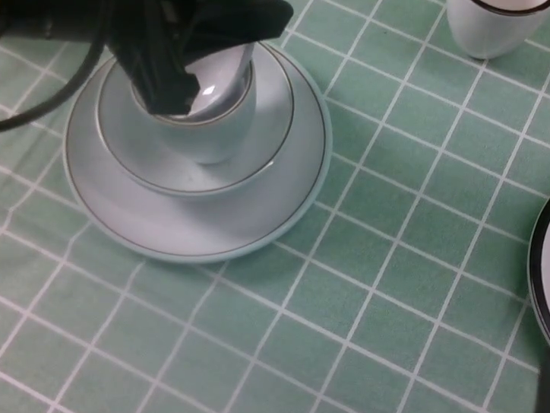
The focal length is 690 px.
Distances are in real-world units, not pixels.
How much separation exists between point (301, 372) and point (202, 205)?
13.1cm

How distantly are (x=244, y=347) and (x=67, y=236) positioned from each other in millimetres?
143

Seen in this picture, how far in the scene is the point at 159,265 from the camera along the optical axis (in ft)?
1.55

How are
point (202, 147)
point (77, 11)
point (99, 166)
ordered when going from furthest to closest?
point (99, 166) → point (202, 147) → point (77, 11)

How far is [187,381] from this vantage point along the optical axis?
44.4 cm

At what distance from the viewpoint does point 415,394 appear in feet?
1.43

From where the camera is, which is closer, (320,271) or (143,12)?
(143,12)

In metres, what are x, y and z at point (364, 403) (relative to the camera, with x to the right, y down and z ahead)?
(0.057, 0.126, 0.434)

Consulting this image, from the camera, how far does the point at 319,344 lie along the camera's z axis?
17.67 inches

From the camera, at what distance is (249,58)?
1.312 feet

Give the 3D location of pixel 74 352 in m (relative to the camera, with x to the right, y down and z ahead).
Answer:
(-0.127, 0.093, 0.454)

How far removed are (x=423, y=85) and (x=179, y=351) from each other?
26.5 centimetres

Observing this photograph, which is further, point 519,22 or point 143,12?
point 519,22

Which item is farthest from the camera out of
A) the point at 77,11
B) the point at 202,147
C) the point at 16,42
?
the point at 16,42

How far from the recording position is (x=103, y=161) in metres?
0.49

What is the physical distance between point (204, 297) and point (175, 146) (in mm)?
102

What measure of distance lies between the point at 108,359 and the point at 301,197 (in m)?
0.16

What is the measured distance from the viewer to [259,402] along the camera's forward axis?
437 mm

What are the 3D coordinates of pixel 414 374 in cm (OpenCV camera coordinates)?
(9.0, 10.9, 44.0)

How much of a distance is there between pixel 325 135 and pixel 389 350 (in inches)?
6.12

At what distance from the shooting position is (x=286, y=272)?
0.47 m

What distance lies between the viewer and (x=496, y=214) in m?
0.48
